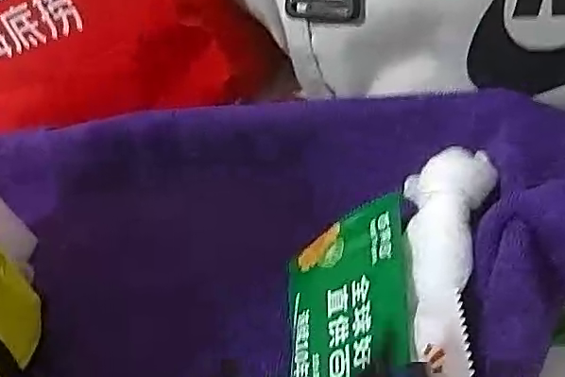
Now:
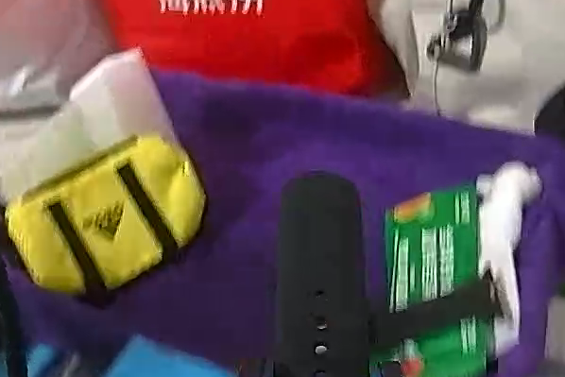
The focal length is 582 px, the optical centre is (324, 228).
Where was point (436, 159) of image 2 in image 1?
[339, 165]
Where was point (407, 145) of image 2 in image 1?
[298, 154]
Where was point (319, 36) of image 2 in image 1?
[159, 36]
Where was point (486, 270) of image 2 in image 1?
[418, 350]
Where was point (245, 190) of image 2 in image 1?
[103, 268]
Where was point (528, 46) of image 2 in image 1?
out of view
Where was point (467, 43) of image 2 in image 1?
out of view
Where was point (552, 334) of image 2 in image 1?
out of view
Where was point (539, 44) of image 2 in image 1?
out of view
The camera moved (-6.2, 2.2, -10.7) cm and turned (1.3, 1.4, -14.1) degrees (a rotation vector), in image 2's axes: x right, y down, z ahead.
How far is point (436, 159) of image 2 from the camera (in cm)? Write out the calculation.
Same point in image 1: (339, 165)
Lens distortion: small
Without the rotation = (339, 165) rotated by (-1.3, -1.4, 14.1) degrees = (338, 182)
Parallax in x = 338 − 436 = -98 px
Pixels from centre = 338 − 324 = 14 px
Depth = (focal length × move right − pixels from centre × move ahead) ÷ parallax = (582 × (-6.2) − 14 × (-10.7)) ÷ (-98) = (-3608.4 − (-149.8)) ÷ (-98) = -3458.6 ÷ (-98) = 35.3 cm
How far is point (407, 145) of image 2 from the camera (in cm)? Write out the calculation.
Same point in image 1: (298, 154)
Lens distortion: small
Without the rotation = (298, 154) rotated by (-1.3, -1.4, 14.1) degrees = (301, 161)
Parallax in x = 301 − 407 = -106 px
Pixels from centre = 301 − 324 = -23 px
Depth = (focal length × move right − pixels from centre × move ahead) ÷ parallax = (582 × (-6.2) − (-23) × (-10.7)) ÷ (-106) = (-3608.4 − 246.1) ÷ (-106) = -3854.5 ÷ (-106) = 36.4 cm
